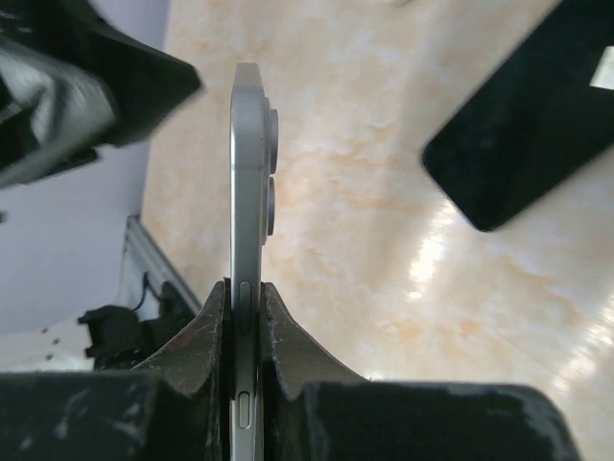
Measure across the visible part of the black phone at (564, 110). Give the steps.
True size ~ 7.3 cm
Opposite edges: (518, 48), (598, 154)
Size in the image = sqrt((598 - 518)**2 + (154 - 48)**2) = 133 px
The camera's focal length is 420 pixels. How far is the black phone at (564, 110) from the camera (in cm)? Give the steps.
Depth = focal length * true size / size in the image = 420 * 7.3 / 133 = 23.1 cm
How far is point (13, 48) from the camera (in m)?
0.167
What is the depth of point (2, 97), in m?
0.182
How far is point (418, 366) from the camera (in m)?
0.306
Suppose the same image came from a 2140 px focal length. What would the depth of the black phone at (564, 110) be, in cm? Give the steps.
Depth = focal length * true size / size in the image = 2140 * 7.3 / 133 = 117.5 cm
